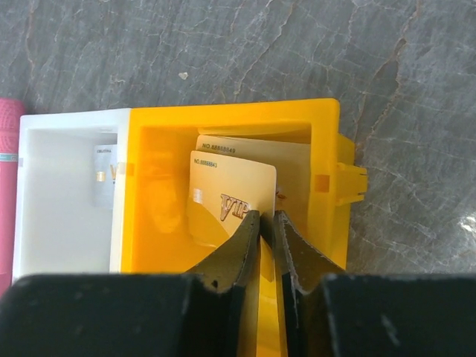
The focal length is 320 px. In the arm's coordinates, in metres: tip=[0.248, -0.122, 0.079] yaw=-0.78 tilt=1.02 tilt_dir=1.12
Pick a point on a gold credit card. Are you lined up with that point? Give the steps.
Gold credit card: at (231, 181)
Going straight down, the gripper lands at: (318, 210)
Gap right in the image ≈ -0.023 m
Gap up in the image ≈ 0.017 m
Image right, in the arm's axes = (cos(yaw), sin(yaw)) = (cos(-0.78), sin(-0.78)) = (0.711, -0.703)
Image up, in the arm's axes = (-sin(yaw), cos(yaw)) = (0.703, 0.711)
Move = gap right × image right + gap up × image up = -0.023 × (0.711, -0.703) + 0.017 × (0.703, 0.711) = (-0.004, 0.028) m
Goal = tip + move = (0.248, -0.122) + (-0.004, 0.028) = (0.244, -0.094) m
Length of the move = √((-0.004)² + 0.028²) = 0.028 m
Lined up (within 0.02 m)? 0.028 ≥ 0.02, so no
